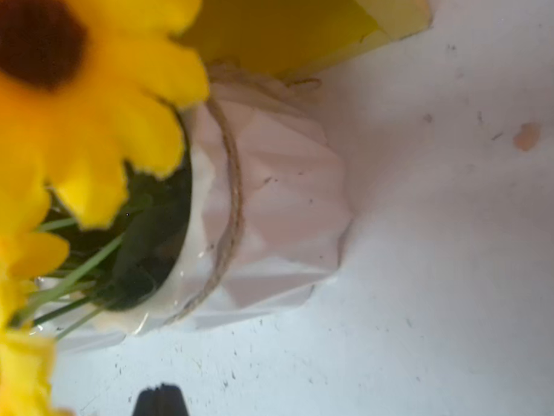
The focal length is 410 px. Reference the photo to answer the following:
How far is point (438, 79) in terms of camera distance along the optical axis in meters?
0.158

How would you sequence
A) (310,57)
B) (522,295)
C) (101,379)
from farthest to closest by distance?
1. (101,379)
2. (310,57)
3. (522,295)

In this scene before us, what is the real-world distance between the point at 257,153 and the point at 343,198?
2.16 inches

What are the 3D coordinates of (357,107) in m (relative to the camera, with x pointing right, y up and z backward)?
(0.029, 0.037, -0.171)

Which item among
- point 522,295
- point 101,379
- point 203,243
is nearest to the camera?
point 203,243

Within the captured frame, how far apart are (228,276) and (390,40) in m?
0.105

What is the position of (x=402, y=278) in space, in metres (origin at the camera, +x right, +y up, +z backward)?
(0.041, -0.022, -0.161)

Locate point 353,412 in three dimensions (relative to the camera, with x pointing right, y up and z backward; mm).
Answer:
(25, -70, -168)

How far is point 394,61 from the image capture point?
16.5 cm

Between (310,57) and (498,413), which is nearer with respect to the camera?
(498,413)

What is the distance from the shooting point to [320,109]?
0.179m

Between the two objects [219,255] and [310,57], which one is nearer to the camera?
[219,255]

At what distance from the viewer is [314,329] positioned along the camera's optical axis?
17.7 cm

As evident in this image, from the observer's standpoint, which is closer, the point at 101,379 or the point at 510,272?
the point at 510,272

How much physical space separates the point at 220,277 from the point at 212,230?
0.015 metres

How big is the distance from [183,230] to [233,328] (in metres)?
0.101

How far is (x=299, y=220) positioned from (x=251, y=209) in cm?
2.3

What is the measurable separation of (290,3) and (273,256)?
0.350 ft

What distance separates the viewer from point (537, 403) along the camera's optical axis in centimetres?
14.2

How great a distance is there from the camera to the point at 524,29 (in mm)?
147

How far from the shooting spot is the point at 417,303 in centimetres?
15.9

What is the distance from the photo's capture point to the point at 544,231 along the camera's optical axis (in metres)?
0.143

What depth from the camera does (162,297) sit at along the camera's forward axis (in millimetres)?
107
